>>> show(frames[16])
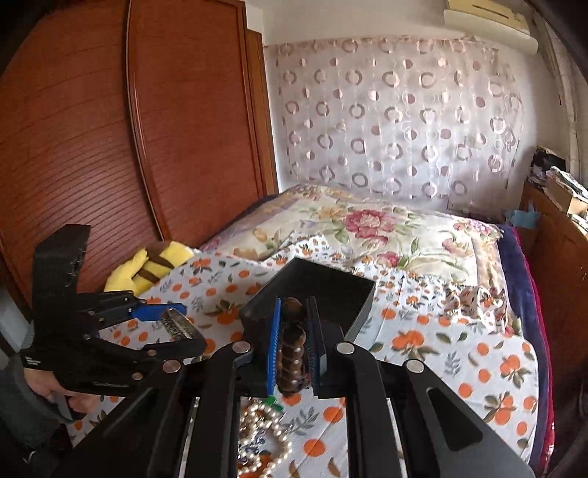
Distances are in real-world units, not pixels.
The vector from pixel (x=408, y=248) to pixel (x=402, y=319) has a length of 698mm.
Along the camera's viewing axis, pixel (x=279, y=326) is 95mm out.
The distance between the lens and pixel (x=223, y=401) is 52mm.
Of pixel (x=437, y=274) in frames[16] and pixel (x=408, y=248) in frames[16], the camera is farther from pixel (x=408, y=248) in frames[16].
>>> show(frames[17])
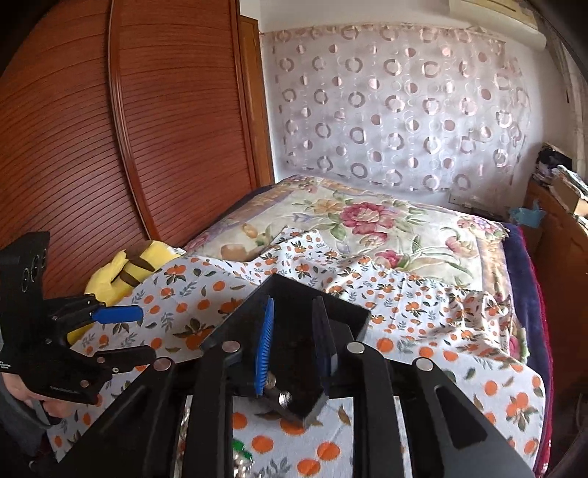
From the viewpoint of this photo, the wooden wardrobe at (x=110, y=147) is 571mm away.
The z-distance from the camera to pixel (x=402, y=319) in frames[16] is 277mm.
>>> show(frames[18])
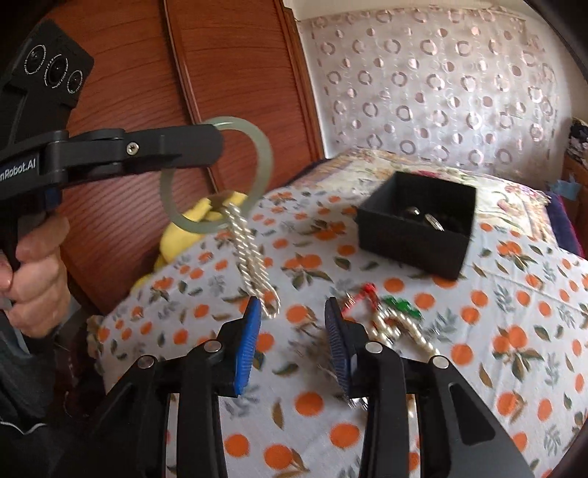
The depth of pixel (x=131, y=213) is 662mm.
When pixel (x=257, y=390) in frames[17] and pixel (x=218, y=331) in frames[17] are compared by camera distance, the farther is pixel (x=218, y=331) in frames[17].
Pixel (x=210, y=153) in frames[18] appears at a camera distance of 87mm.
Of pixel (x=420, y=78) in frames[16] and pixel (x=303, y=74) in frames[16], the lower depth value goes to pixel (x=420, y=78) in frames[16].
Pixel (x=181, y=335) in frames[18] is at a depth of 217mm.
